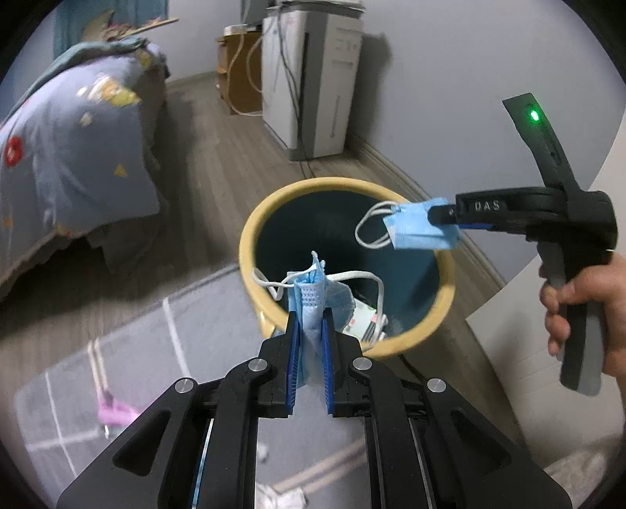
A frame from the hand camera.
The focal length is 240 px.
Could you check if the point at <427, 247> is closer to the camera than 300 mm? Yes or no? Yes.
Identify whichever of the point at <367, 402> and the point at <401, 287> lies farther from the camera. The point at <401, 287>.
The point at <315, 302> or the point at <218, 244>: which one is nearer the camera? The point at <315, 302>.
Is it the point at <153, 246> or the point at <429, 268> that's closer to the camera? The point at <429, 268>.
Based on this photo, what's the distance between the point at <367, 402> and the point at <315, 302>? A rough figure will do. 53 mm.
